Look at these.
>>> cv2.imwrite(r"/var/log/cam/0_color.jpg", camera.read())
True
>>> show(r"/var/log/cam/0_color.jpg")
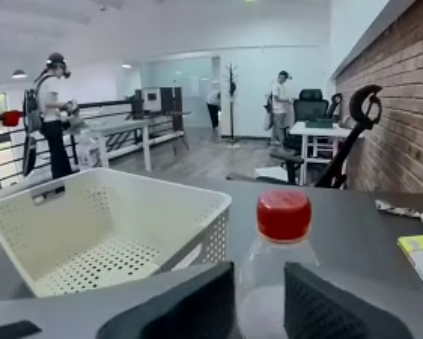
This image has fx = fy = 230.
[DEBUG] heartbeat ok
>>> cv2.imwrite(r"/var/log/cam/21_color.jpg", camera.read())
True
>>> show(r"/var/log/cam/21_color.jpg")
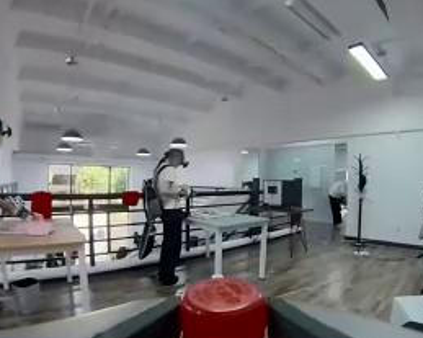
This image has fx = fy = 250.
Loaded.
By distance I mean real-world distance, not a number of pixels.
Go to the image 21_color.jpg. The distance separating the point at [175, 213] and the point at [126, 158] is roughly 4.3 metres.
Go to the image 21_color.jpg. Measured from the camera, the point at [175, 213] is 2.6 metres away.
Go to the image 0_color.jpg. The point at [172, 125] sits 5.8 metres from the camera.
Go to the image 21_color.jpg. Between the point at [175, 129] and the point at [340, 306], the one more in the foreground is the point at [340, 306].
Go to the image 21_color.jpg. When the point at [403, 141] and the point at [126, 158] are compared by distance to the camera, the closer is the point at [403, 141].
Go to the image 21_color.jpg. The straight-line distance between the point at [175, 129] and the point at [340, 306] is 5.7 metres.
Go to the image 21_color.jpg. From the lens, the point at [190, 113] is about 6.7 metres away.
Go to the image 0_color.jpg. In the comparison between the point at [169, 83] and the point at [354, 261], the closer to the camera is the point at [354, 261].
